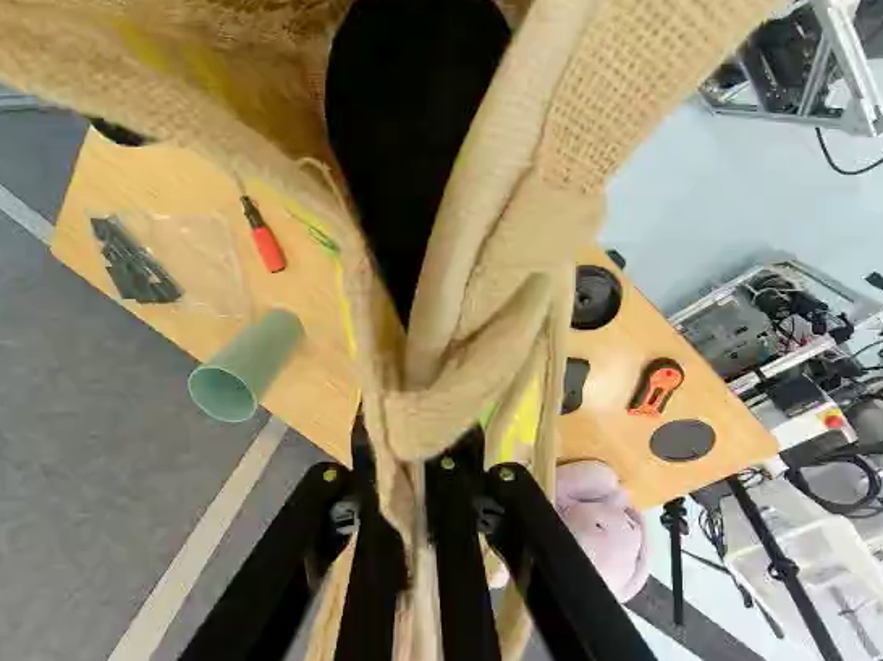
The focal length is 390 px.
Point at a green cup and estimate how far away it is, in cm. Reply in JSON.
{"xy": [241, 362], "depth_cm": 48.6}
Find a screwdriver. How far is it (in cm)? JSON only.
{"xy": [269, 251], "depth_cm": 54.9}
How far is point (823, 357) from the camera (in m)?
0.84
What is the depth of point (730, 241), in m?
1.10
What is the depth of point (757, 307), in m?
1.01
